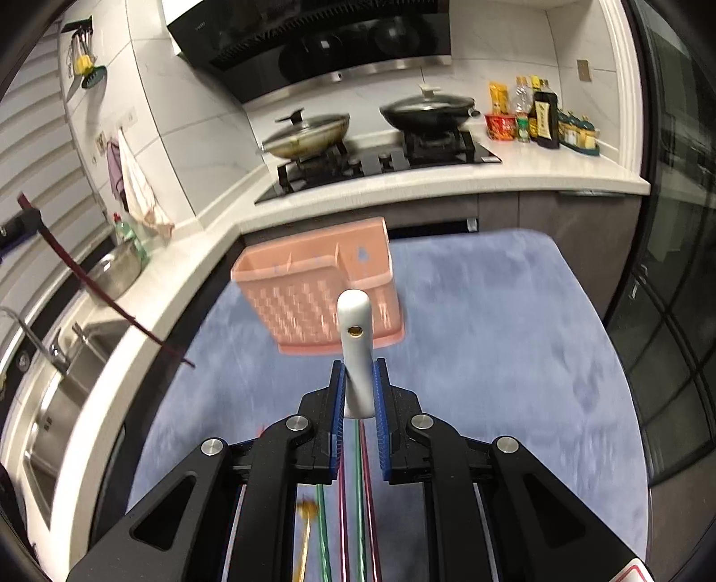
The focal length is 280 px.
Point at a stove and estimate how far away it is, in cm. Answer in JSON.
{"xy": [451, 148], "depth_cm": 74.9}
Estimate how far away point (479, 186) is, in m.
0.593
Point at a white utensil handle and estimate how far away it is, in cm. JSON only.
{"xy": [354, 304], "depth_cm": 10.1}
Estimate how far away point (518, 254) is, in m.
0.424
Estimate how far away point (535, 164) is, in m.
0.597
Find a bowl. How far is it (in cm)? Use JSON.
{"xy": [125, 269], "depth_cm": 61.4}
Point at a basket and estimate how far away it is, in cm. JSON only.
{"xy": [291, 280], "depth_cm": 29.3}
